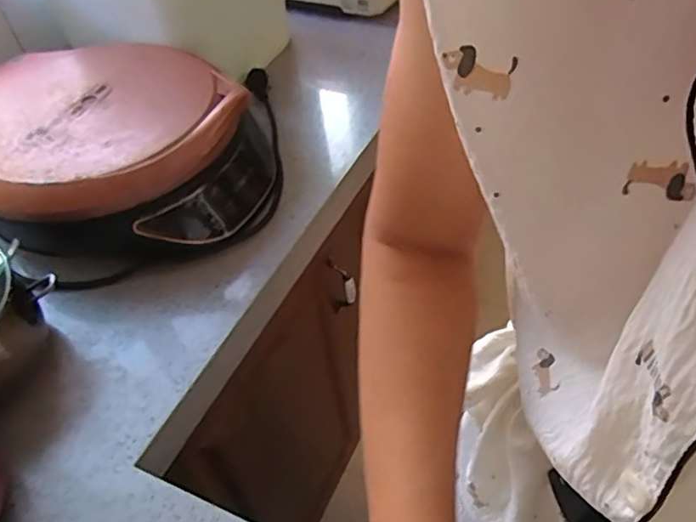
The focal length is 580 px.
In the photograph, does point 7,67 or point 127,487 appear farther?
point 7,67

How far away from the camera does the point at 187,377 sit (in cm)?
60.8

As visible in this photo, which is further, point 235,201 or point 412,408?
point 235,201

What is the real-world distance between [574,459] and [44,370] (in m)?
0.54

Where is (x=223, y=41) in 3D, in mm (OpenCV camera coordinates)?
(-184, -331, 895)

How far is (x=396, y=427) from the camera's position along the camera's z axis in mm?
320

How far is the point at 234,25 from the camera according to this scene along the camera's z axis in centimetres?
89.3

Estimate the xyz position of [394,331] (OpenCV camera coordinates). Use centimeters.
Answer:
(2.8, 4.1, 33.9)

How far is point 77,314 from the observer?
0.68 m

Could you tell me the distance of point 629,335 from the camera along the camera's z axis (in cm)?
22.4

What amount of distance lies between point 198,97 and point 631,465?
63.9 cm

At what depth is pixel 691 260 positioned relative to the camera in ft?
0.61

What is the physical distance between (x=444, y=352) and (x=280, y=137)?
59.1 centimetres

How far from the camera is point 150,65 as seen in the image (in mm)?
790

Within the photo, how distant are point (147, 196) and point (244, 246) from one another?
0.12 metres

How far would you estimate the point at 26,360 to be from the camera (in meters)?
0.61

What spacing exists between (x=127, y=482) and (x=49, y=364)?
164 millimetres

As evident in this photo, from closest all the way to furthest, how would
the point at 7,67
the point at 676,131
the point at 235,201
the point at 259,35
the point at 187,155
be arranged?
the point at 676,131
the point at 187,155
the point at 235,201
the point at 7,67
the point at 259,35

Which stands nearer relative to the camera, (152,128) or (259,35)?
(152,128)

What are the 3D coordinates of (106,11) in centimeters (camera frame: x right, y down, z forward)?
(-38.7, -40.4, 97.7)

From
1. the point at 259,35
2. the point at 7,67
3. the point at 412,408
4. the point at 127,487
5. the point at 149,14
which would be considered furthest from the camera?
the point at 149,14

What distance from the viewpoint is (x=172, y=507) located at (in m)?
0.52

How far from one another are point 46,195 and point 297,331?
37.5 centimetres
